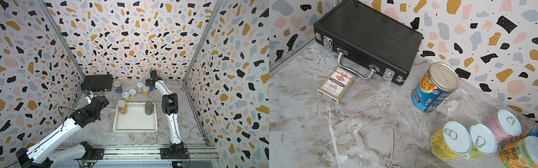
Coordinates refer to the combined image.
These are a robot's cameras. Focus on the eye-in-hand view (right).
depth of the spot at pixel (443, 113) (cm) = 46.9
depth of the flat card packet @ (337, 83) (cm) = 37.2
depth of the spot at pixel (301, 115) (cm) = 31.6
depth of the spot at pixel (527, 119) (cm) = 59.8
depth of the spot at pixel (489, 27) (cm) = 49.3
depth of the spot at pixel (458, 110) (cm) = 50.0
